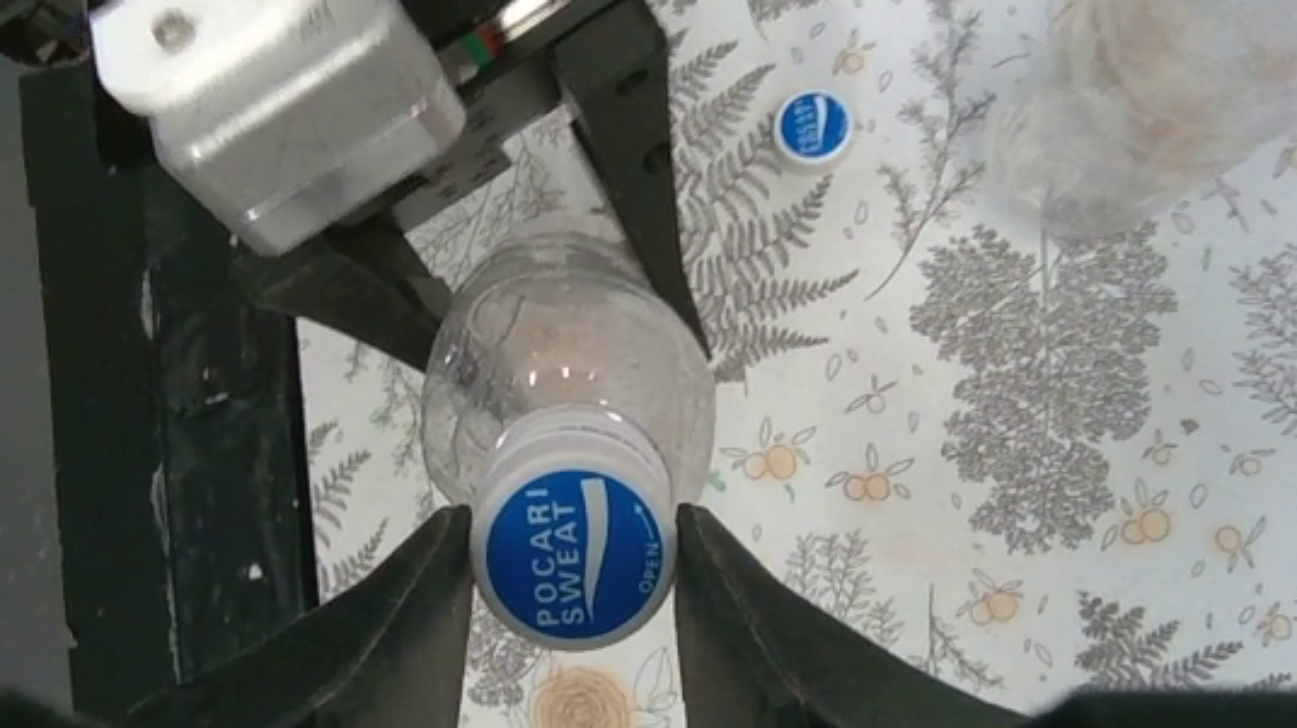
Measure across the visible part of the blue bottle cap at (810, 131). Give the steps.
Physical size ≈ 2.8 cm
Edge pixels: (775, 131), (852, 131)
Apparent size = 852 - 775 = 77 px
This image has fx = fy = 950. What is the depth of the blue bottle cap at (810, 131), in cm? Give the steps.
Distance = focal length × physical size / apparent size = 950 × 2.8 / 77 = 34.5 cm
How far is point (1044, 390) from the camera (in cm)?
34.5
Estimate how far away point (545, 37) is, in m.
0.19
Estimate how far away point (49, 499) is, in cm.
43.3
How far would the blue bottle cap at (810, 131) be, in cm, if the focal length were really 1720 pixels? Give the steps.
Distance = focal length × physical size / apparent size = 1720 × 2.8 / 77 = 62.5 cm
